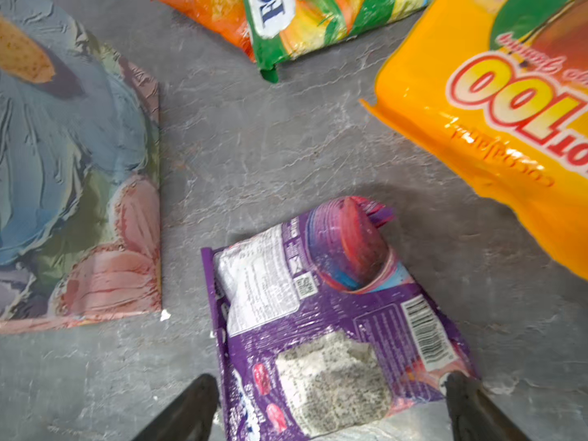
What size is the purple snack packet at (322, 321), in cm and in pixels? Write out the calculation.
Real size ≈ 13.4 cm
Opposite edges: (218, 357), (422, 288)
Apparent size = √((422 - 218)² + (357 - 288)²) = 215 px
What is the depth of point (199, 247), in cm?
22.6
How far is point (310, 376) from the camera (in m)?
0.152
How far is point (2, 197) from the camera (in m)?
0.135
